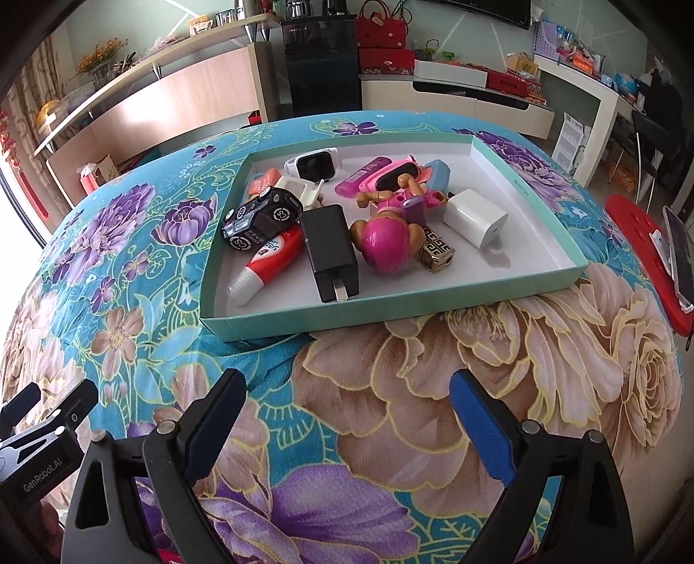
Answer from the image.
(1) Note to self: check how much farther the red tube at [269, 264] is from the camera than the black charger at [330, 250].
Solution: The distance from the camera to the red tube at [269, 264] minus the distance to the black charger at [330, 250] comes out to 2.5 cm.
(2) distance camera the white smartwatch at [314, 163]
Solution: The white smartwatch at [314, 163] sits 24.6 cm from the camera.
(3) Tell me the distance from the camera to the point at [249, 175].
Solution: The z-distance from the camera to the point at [249, 175] is 27.1 cm.
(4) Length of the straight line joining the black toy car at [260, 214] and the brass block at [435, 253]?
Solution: The Euclidean distance from the black toy car at [260, 214] to the brass block at [435, 253] measures 12.5 cm.
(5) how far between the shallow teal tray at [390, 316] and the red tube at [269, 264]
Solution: The red tube at [269, 264] lies at a distance from the shallow teal tray at [390, 316] of about 9.0 cm.
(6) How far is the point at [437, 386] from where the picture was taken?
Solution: From the lens, the point at [437, 386] is about 14.1 cm away.
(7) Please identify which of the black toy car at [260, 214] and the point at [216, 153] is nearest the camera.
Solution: Of the two, the black toy car at [260, 214] and the point at [216, 153], the one nearest the camera is the black toy car at [260, 214].
